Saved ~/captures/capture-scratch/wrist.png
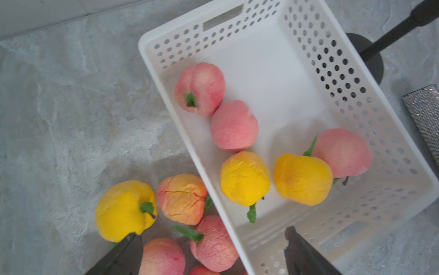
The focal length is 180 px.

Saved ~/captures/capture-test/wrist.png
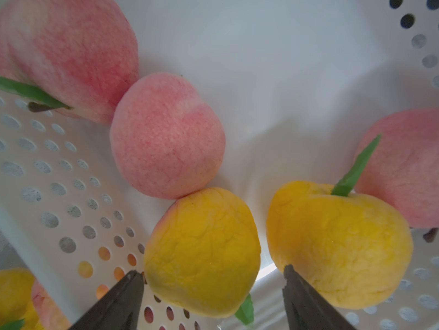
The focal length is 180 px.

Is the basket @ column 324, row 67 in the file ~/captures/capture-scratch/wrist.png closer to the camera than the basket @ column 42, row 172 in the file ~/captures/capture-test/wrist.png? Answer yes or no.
No
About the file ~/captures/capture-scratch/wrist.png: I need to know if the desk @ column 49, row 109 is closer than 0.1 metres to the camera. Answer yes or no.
No
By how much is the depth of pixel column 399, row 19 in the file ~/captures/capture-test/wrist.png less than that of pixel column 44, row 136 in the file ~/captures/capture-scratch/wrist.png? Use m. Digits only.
0.137
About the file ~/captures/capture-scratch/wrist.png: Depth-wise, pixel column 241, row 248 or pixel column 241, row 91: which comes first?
pixel column 241, row 248
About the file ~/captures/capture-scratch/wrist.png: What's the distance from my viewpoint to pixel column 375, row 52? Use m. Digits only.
0.265
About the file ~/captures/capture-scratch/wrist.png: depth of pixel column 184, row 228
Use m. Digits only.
0.239
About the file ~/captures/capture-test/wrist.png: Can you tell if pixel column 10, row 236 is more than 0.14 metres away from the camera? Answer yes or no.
No
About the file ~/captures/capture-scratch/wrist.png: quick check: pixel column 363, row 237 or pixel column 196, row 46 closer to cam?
pixel column 363, row 237
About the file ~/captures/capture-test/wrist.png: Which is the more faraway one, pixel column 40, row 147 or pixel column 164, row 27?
pixel column 164, row 27
